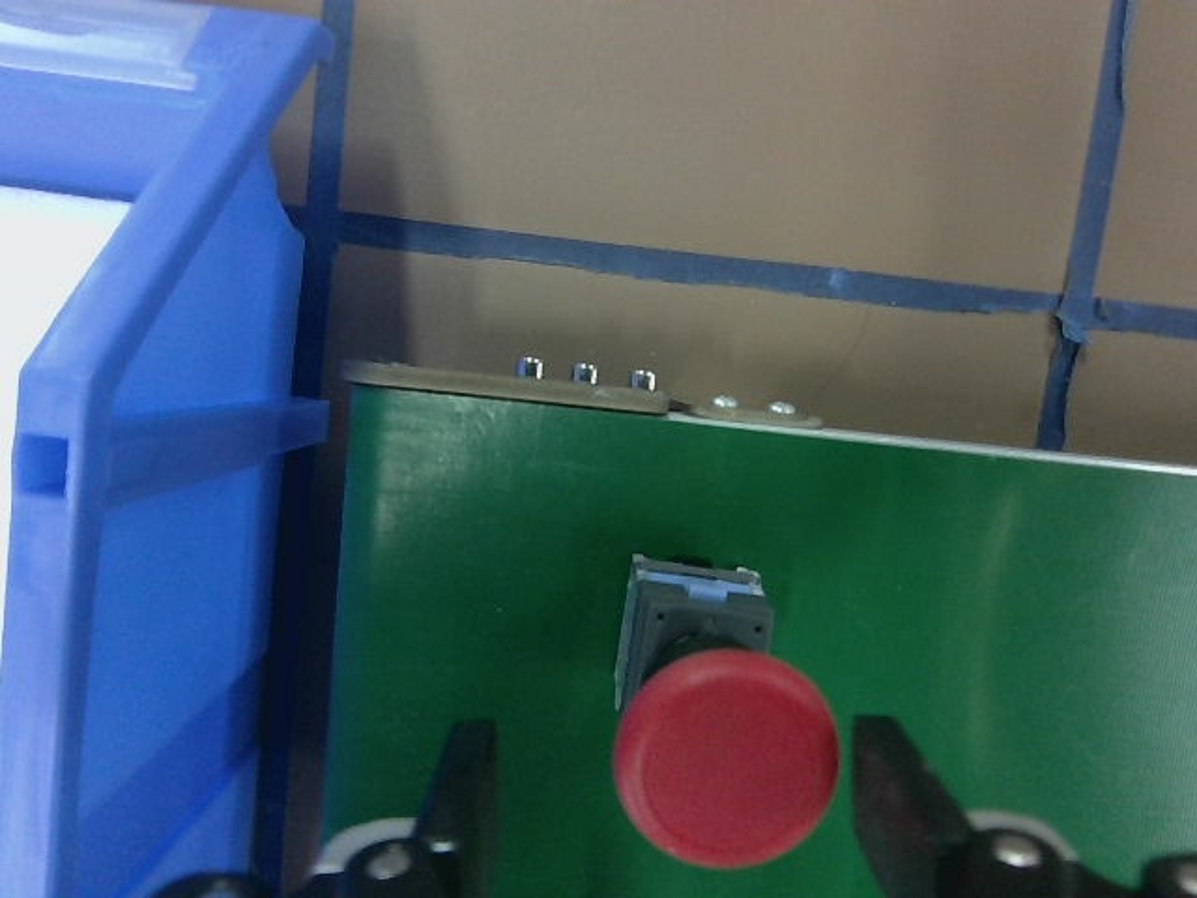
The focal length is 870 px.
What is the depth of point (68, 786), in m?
0.16
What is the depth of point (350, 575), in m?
0.24
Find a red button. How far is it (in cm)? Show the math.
Location: (724, 743)
Edge pixels: (614, 758), (838, 758)
Size in the image = 838 - 614 = 224 px
True size ≈ 4.3 cm
Distance = focal length × true size / size in the image = 870 × 4.3 / 224 = 16.7 cm
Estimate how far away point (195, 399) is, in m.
0.22
